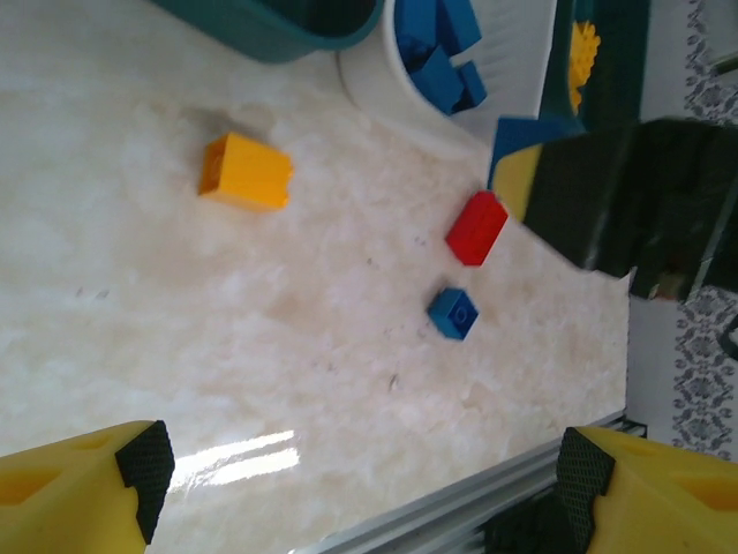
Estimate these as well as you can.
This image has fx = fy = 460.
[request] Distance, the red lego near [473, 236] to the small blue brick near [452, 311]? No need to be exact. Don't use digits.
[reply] seven centimetres
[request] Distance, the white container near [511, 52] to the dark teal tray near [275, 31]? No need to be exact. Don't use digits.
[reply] twenty-three centimetres
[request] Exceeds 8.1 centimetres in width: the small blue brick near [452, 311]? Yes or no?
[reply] no
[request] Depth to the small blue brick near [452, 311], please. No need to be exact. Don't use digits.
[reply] thirty-seven centimetres
